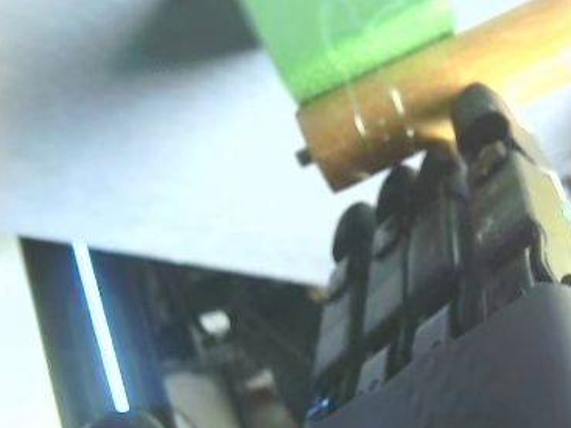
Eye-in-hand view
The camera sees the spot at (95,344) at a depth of 16.9 in.
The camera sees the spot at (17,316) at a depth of 16.5 in.
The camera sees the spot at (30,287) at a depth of 17.1 in.
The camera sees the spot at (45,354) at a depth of 16.3 in.
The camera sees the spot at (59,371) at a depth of 16.2 in.
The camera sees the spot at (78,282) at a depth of 17.7 in.
